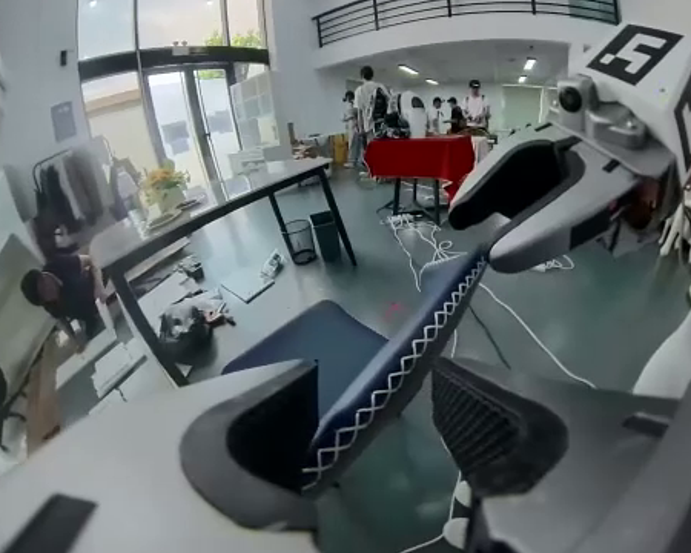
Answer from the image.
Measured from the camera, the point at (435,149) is 1.467 metres away.
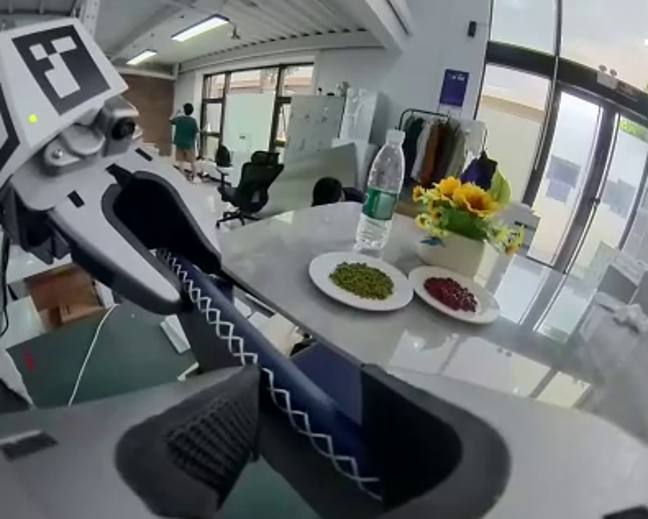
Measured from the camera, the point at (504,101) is 2.539 metres away.
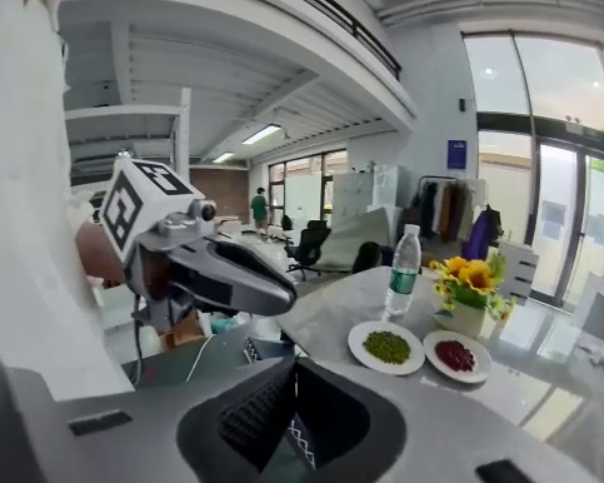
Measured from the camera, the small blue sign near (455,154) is 2.453 metres away.
